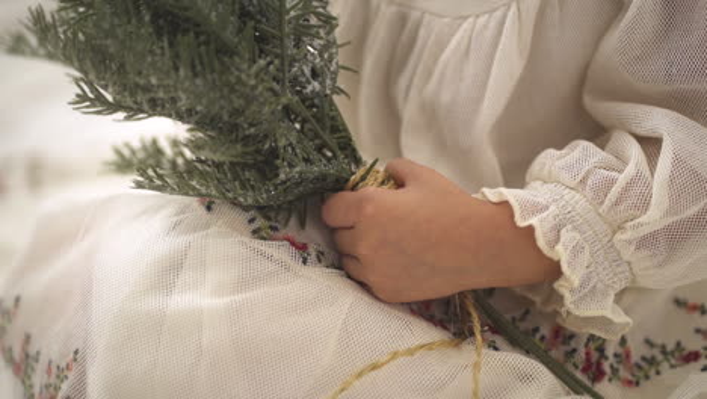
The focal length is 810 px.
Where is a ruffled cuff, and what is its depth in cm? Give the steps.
Pixel: (574, 257)
Endpoints: (531, 183), (617, 337)
Span in pixels = √((617 − 531)² + (337 − 183)²) = 176 px
Actual span ≈ 7.8 cm
Distance = focal length × actual span / span in pixels = 810 × 7.8 / 176 = 35.9 cm
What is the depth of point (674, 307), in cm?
42.0
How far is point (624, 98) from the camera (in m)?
0.389
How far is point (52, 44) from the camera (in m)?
0.298
